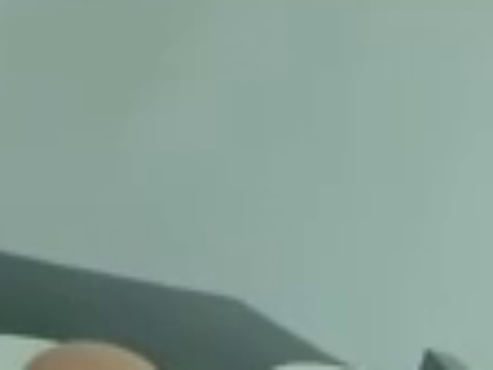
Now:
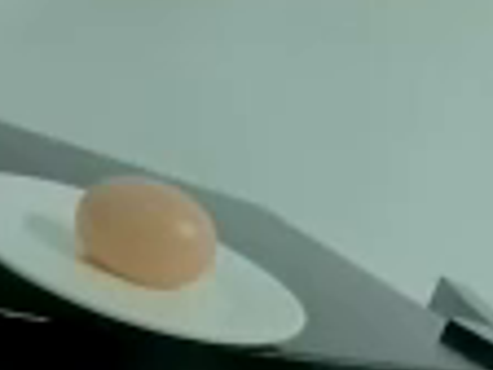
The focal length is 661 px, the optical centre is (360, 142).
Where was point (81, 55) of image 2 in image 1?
[35, 145]
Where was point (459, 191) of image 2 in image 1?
[436, 252]
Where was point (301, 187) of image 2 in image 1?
[272, 263]
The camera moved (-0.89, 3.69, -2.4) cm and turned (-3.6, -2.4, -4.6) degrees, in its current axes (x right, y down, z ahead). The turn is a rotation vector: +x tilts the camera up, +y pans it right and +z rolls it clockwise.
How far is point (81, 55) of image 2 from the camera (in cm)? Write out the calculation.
Same point in image 1: (35, 145)
Lens distortion: too large to triangulate
Depth by eye: about 83.7 cm
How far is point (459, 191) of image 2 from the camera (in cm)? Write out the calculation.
Same point in image 1: (436, 252)
Lens distortion: small
Without the rotation = (436, 252) rotated by (3.6, 2.4, 4.6) degrees = (456, 217)
Shift in y = 217 - 191 = 26 px
Pixels from centre = 217 - 142 = 75 px
Depth = (focal length * move down - pixels from centre * move ahead) / shift = (661 * 3.69 - 75 * (-2.4)) / 26 = (2439.09 - (-180)) / 26 = 2619.09 / 26 = 100.7 cm
